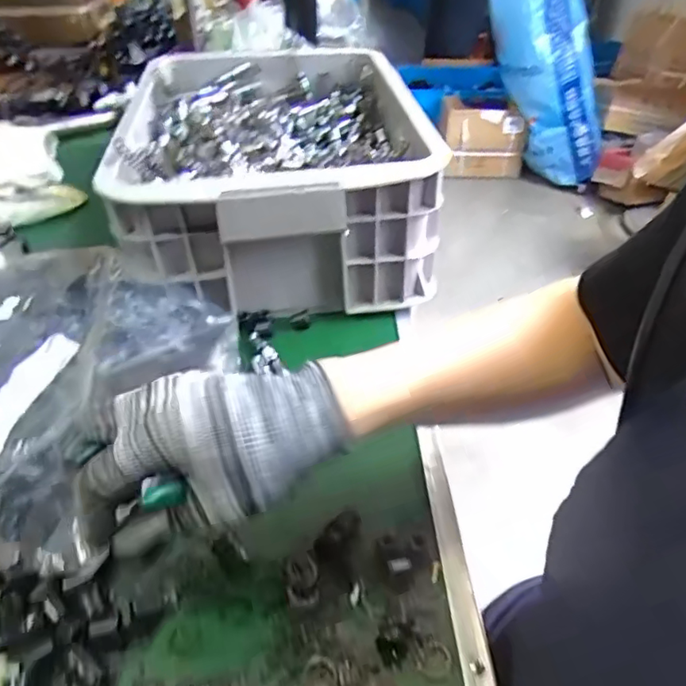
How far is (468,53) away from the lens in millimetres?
2206

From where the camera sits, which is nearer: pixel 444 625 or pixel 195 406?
pixel 195 406

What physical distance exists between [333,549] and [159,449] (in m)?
0.154

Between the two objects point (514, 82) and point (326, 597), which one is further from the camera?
point (514, 82)

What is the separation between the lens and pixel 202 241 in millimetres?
472

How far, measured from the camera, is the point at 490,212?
197.4 centimetres

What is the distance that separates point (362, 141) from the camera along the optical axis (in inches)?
25.11

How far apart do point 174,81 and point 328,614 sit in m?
0.547

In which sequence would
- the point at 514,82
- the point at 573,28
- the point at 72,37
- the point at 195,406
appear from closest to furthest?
the point at 195,406 < the point at 72,37 < the point at 573,28 < the point at 514,82

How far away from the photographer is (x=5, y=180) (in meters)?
0.605

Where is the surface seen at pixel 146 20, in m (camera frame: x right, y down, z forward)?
(-0.261, -0.429, 0.762)

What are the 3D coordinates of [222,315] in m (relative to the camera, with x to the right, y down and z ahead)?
(-0.103, -0.023, 0.492)

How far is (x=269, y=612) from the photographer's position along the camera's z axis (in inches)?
13.36

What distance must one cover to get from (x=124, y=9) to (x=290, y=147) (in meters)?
0.408

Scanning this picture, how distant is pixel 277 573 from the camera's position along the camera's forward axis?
0.354 m

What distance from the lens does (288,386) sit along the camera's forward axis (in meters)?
0.296

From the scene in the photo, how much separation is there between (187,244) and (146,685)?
0.308 meters

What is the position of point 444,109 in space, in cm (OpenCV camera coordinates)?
(34.3, -79.1, 194.6)

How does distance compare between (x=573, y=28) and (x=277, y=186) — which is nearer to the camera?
(x=277, y=186)

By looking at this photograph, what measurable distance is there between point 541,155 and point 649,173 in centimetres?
53.8

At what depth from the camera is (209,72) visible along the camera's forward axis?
655 mm

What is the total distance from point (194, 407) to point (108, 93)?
26.65 inches

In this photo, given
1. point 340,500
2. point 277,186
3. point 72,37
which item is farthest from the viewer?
point 72,37
